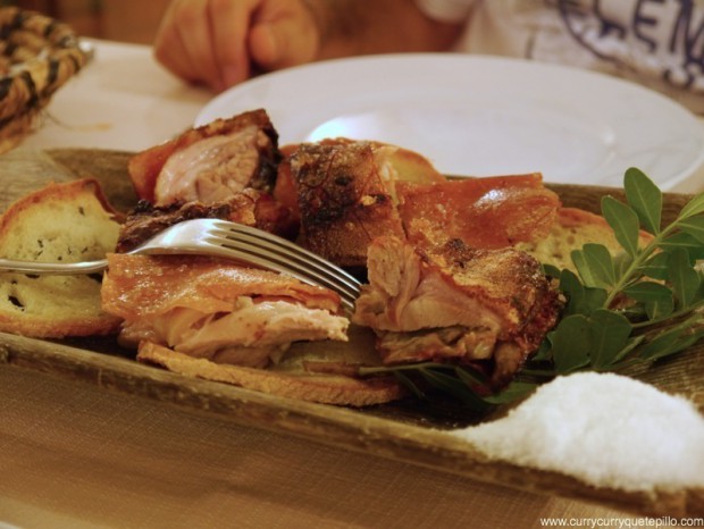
point column 310, row 179 z-depth:
458mm
3D distance between the toasted bread slice at column 278, row 378 and the slice of bread at column 575, row 237:
142mm
est. distance point column 66, row 367 to the fork tines at column 286, row 259:
89mm
the slice of bread at column 575, row 237 depth value:
483mm
the toasted bread slice at column 278, row 378 distance from viewpoint:
408mm
farther of point column 602, row 299 and point column 678, row 174:
point column 678, row 174
the fork tines at column 286, row 259 depth estimate:
443mm
